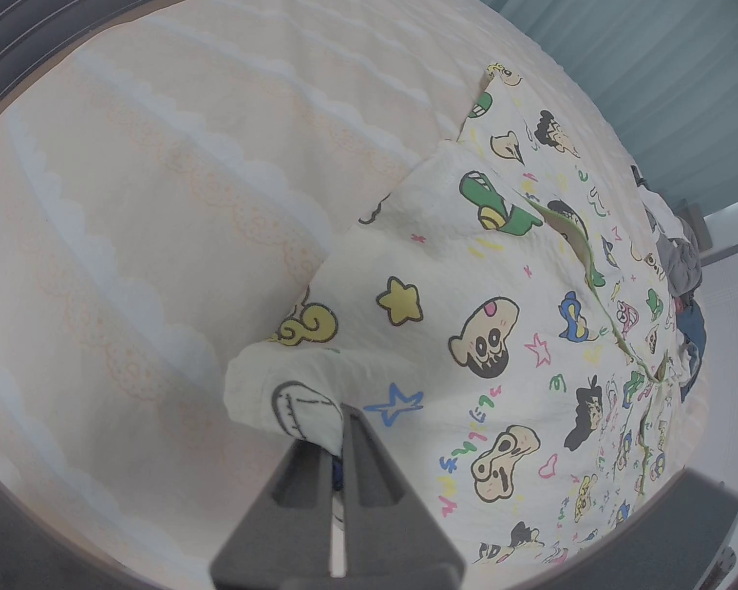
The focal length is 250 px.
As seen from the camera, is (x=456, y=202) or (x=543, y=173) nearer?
(x=456, y=202)

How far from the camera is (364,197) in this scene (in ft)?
0.41

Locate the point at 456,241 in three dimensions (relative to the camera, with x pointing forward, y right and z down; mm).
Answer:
(119, 43, -25)

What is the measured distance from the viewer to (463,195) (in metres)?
0.11

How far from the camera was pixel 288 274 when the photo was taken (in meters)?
0.10

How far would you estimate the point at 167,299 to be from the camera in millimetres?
79

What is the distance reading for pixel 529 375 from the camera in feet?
0.43

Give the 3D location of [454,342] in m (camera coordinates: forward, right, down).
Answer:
(0.117, 0.040, 0.023)

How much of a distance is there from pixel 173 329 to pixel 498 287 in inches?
6.00

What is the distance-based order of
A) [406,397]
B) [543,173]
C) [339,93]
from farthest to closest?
[543,173], [339,93], [406,397]

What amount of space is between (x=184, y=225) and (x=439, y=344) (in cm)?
12.4

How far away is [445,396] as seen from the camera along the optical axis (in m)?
0.11

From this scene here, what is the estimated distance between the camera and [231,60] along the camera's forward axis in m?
0.11

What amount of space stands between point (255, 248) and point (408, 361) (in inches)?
3.15

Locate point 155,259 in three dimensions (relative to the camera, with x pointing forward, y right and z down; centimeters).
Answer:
(7.9, -8.5, -1.3)

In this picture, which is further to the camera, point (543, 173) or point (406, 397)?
point (543, 173)

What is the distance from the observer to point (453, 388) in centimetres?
11.2

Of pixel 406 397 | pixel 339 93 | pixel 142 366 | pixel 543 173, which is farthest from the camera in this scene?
pixel 543 173

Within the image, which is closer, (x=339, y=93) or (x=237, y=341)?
(x=237, y=341)

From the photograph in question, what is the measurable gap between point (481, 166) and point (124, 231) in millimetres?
181

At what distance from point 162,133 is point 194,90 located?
0.04 m

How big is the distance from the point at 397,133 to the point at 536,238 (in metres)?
0.11

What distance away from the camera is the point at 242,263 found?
9.3 centimetres
